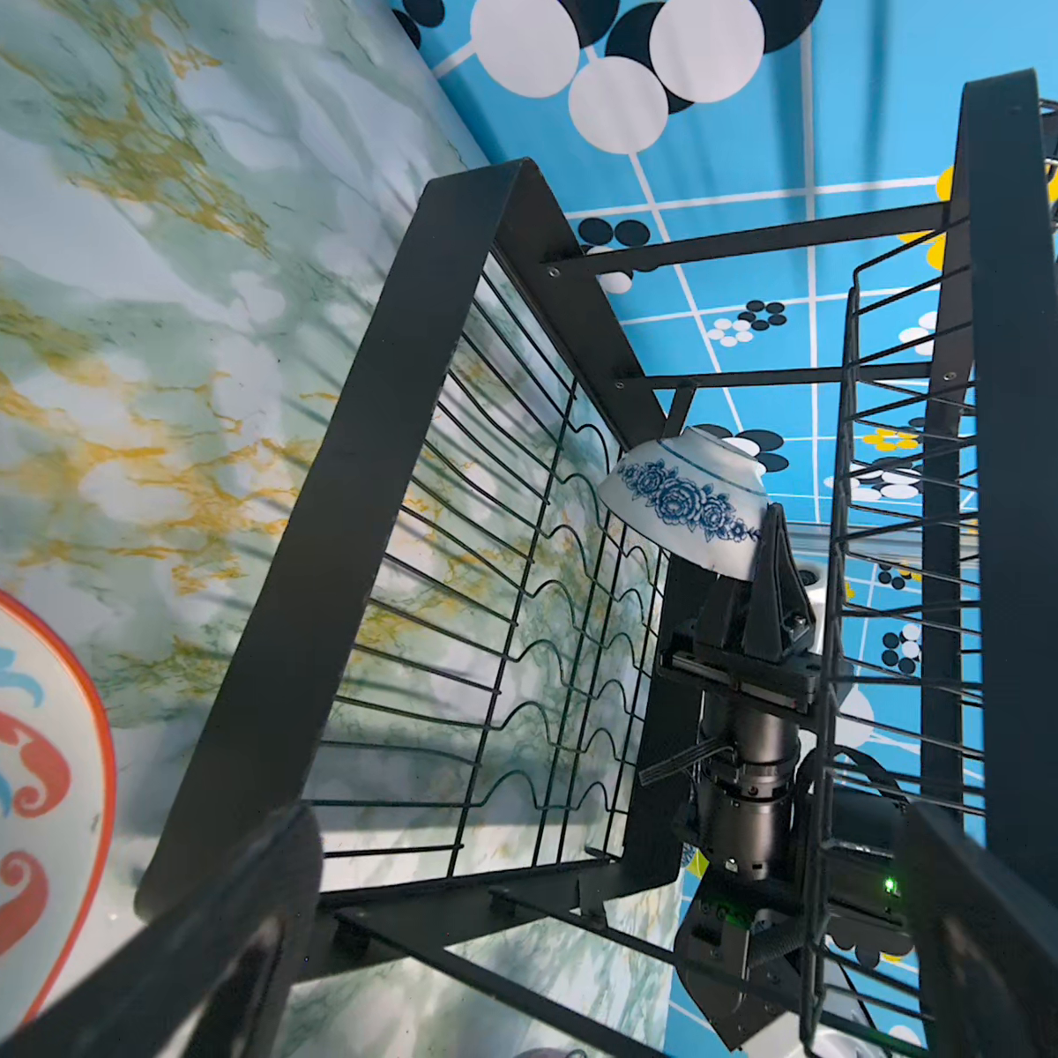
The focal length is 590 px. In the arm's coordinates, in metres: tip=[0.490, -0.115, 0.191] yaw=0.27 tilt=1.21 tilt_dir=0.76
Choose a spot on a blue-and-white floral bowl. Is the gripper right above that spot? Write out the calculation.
Blue-and-white floral bowl: at (683, 490)
Where the gripper would land: (19, 693)
Offset right in the image ≈ 0.241 m
Offset up in the image ≈ 0.052 m
Image right, in the arm's axes = (cos(yaw), sin(yaw)) = (cos(0.27), sin(0.27)) = (0.964, 0.267)
Image up, in the arm's axes = (-sin(yaw), cos(yaw)) = (-0.267, 0.964)
Move = offset right * image right + offset up * image up = 0.241 * (0.964, 0.267) + 0.052 * (-0.267, 0.964) = (0.218, 0.114) m
New position = tip + move = (0.490, -0.115) + (0.218, 0.114) = (0.708, -0.001) m
Distance to move = sqrt(0.218^2 + 0.114^2) = 0.246 m
Lined up (within 0.02 m)? 0.246 >= 0.02, so no
